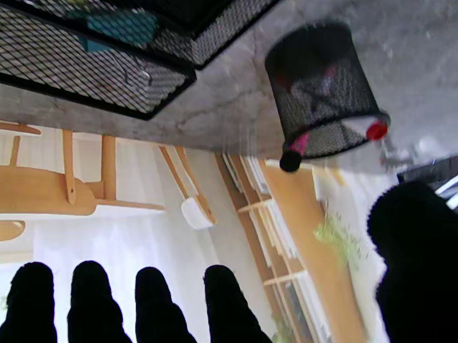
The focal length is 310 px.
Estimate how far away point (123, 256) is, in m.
0.336
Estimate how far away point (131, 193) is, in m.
0.390
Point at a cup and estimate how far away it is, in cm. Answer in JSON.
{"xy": [321, 100], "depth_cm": 26.4}
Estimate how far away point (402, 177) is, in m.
0.873
